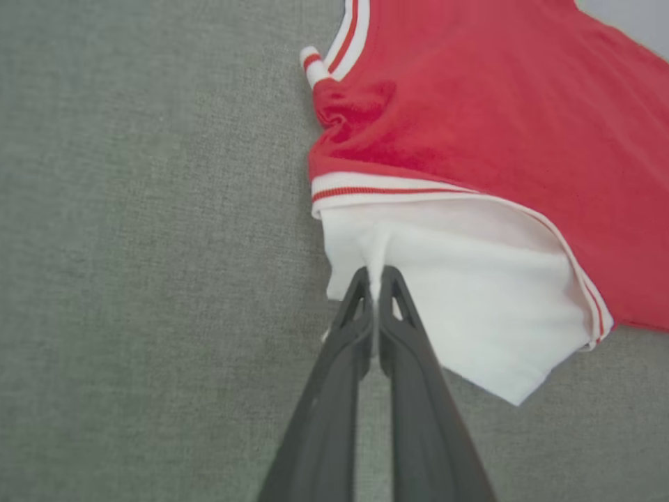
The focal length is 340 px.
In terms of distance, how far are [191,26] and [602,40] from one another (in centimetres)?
32.7

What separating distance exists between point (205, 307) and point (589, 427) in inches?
7.33

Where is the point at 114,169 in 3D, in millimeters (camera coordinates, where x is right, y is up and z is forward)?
(-80, 30, 130)

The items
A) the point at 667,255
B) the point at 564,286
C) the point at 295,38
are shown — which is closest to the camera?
the point at 564,286

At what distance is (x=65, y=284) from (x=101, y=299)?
1.2cm

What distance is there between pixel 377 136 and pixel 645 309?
0.183 metres

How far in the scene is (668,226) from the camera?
7.89 inches

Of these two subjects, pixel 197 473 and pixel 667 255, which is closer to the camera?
pixel 197 473

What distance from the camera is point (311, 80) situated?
0.154m

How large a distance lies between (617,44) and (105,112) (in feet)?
1.270

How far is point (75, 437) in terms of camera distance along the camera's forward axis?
0.113 meters

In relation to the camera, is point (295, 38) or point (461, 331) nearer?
point (461, 331)

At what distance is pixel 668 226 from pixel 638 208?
0.030 meters

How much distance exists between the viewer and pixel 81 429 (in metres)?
0.113

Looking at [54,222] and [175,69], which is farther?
[175,69]

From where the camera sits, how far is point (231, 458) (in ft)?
0.398

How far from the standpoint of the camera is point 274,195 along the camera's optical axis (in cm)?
14.0

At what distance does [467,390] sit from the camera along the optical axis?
14.4 cm

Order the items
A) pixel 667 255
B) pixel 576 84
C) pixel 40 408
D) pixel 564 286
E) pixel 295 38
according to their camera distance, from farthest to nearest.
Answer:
pixel 576 84, pixel 667 255, pixel 295 38, pixel 564 286, pixel 40 408

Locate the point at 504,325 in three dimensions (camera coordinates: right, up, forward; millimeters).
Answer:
(73, -32, 140)

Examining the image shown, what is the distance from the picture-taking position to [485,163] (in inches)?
6.71

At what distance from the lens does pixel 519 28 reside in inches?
8.64

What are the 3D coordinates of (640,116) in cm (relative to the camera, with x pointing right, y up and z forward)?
(23.5, 10.4, 23.0)
